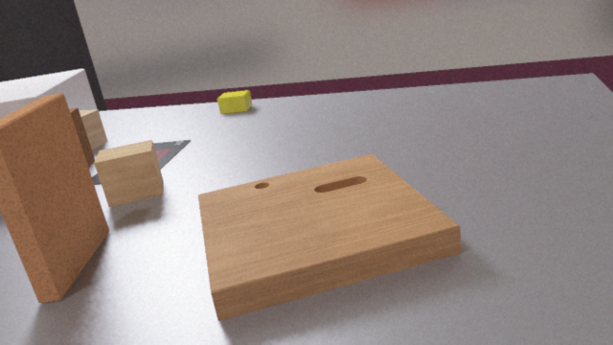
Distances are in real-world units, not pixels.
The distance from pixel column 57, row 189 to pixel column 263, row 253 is 107 millimeters.
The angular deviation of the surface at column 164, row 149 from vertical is 90°.
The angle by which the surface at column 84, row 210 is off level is 90°.
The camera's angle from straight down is 68°.
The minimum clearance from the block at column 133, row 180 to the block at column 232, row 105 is 164 millimeters.
